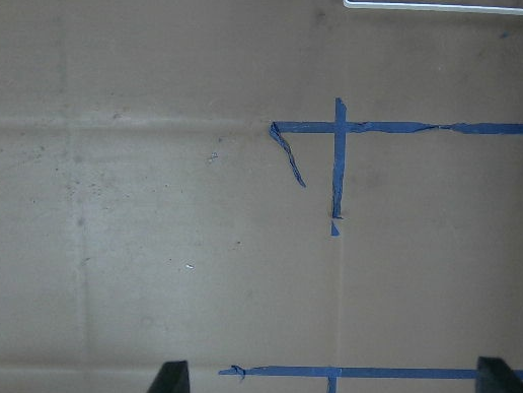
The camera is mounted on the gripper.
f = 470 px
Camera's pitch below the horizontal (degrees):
81
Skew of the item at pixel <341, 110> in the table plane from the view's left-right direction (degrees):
89
